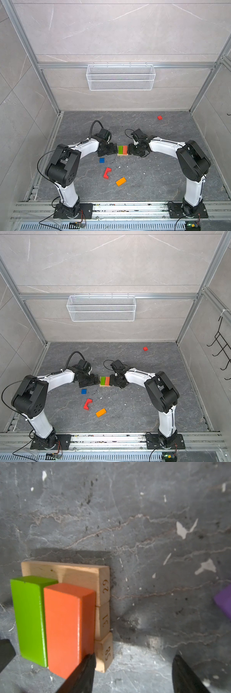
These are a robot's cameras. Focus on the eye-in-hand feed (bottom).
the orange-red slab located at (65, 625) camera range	0.087 m
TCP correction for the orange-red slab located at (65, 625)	left by 0.042 m; up by 0.026 m
